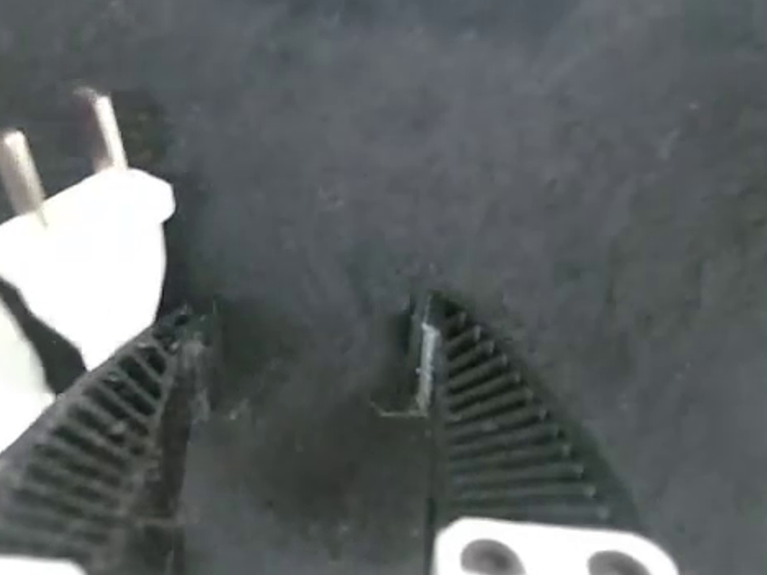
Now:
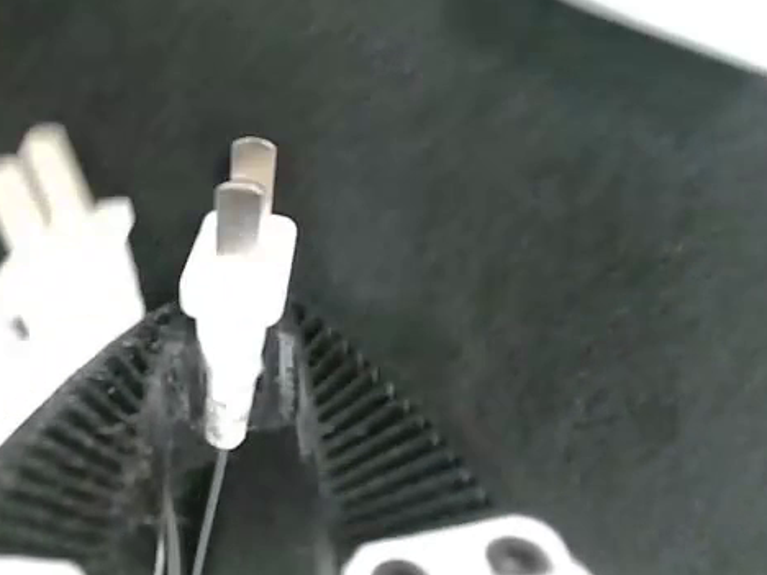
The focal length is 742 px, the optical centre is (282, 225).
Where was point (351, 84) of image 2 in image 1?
[138, 77]
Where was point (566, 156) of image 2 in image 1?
[397, 89]
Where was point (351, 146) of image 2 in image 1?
[163, 139]
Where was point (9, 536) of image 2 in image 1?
on the gripper
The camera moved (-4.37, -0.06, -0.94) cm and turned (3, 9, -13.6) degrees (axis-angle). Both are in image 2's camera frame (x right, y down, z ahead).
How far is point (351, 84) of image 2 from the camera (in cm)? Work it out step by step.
In image 1: (138, 77)
Lens distortion: small
With the camera's turn undone = (138, 77) rotated by (-3, -9, 13.6) degrees = (52, 67)
Parallax in x = 52 - 351 = -299 px
Pixels from centre = 52 - 282 = -230 px
Depth = (focal length * move right - pixels from centre * move ahead) / parallax = (742 * (-4.37) - (-230) * (-0.94)) / (-299) = (-3242.54 - 216.2) / (-299) = -3458.74 / (-299) = 11.6 cm
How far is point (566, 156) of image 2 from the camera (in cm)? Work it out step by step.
In image 1: (397, 89)
Lens distortion: small
With the camera's turn undone = (397, 89) rotated by (-3, -9, 13.6) degrees = (304, 147)
Parallax in x = 304 - 566 = -262 px
Pixels from centre = 304 - 282 = 22 px
Depth = (focal length * move right - pixels from centre * move ahead) / parallax = (742 * (-4.37) - 22 * (-0.94)) / (-262) = (-3242.54 - (-20.68)) / (-262) = -3221.86 / (-262) = 12.3 cm
